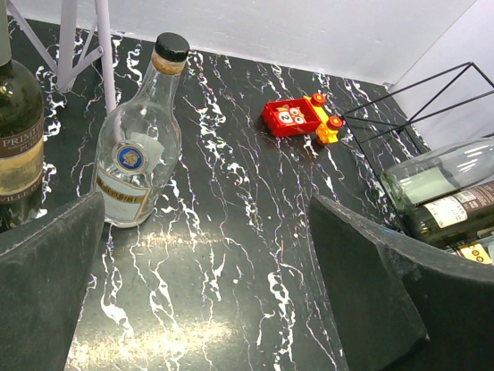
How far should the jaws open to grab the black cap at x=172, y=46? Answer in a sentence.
Width-wise, the black cap at x=172, y=46 comes in at 0.027 m.
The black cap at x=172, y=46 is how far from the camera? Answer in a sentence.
The z-distance from the camera to the black cap at x=172, y=46 is 0.287 m.
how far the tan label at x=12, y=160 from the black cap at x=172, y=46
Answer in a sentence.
The black cap at x=172, y=46 lies at a distance from the tan label at x=12, y=160 of about 0.169 m.
